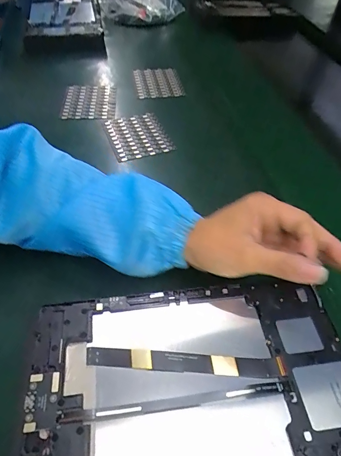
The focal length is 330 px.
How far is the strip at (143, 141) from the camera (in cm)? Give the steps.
Edge pixels: (103, 123), (175, 148)
True size ≈ 11.3 cm
Apparent size = √((175 − 103)² + (148 − 123)²) = 76 px
Depth = focal length × true size / apparent size = 330 × 11.3 / 76 = 49.1 cm
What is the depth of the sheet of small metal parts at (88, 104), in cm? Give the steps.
Edge pixels: (62, 102), (115, 102)
True size ≈ 8.7 cm
Apparent size = 115 − 62 = 53 px
Depth = focal length × true size / apparent size = 330 × 8.7 / 53 = 54.2 cm
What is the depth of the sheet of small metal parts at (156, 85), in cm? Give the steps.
Edge pixels: (135, 85), (181, 82)
True size ≈ 8.5 cm
Apparent size = √((181 − 135)² + (85 − 82)²) = 46 px
Depth = focal length × true size / apparent size = 330 × 8.5 / 46 = 61.0 cm
